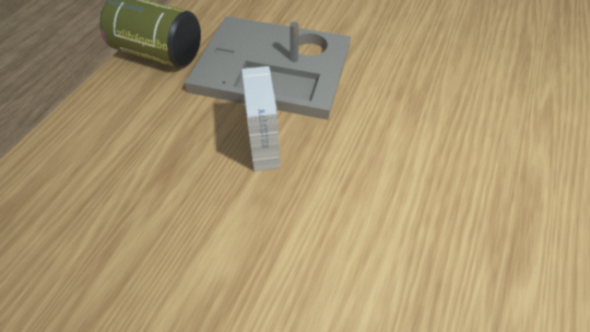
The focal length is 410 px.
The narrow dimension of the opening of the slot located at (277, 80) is 50 mm.
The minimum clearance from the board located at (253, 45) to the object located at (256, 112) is 23 mm.
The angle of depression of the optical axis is 54 degrees.
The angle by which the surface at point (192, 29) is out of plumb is 0 degrees.
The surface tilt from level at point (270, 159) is 90 degrees.
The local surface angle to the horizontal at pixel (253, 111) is 2 degrees.
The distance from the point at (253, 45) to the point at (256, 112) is 207 mm.
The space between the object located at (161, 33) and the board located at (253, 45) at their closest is 12 mm.
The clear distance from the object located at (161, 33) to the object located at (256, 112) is 129 mm.
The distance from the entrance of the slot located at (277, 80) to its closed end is 10 mm.
